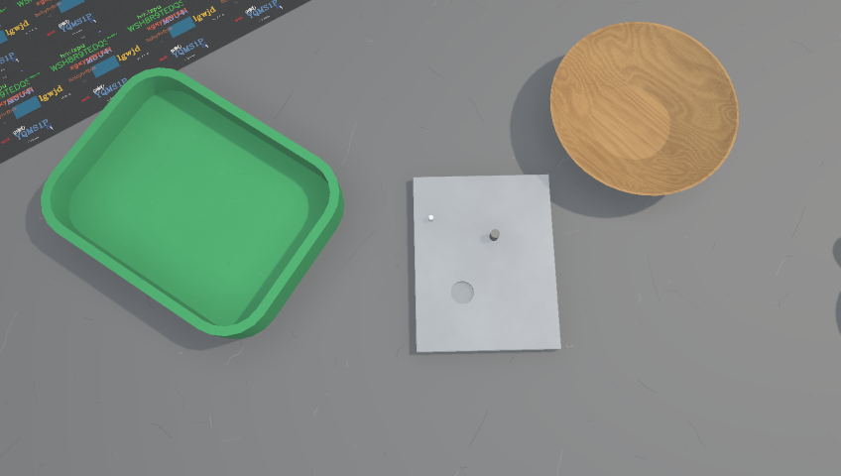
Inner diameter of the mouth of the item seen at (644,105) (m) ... 0.158
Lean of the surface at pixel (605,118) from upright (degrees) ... 90
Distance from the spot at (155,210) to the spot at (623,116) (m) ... 0.430
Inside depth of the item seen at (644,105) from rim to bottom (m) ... 0.035
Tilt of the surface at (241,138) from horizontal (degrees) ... 0
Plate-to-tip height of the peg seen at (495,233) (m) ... 0.012
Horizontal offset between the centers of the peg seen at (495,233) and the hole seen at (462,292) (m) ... 0.057
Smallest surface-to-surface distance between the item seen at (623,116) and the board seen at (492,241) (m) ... 0.032
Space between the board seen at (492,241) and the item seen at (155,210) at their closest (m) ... 0.062
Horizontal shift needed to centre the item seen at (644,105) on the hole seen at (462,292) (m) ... 0.222
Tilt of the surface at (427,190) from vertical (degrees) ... 90
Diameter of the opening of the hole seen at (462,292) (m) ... 0.020
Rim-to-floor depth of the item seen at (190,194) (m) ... 0.028
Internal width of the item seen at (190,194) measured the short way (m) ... 0.156
